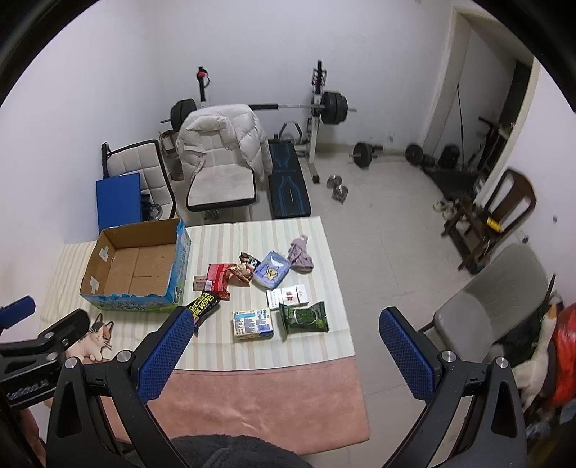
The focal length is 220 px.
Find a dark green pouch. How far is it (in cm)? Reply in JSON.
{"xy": [297, 319], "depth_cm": 52.8}
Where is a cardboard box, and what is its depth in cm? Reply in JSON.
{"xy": [136, 269], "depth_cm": 59.0}
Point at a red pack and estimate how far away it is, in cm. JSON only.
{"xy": [216, 278], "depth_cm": 57.9}
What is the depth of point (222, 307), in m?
0.55
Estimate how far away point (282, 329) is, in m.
0.53
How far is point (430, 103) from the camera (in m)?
1.73
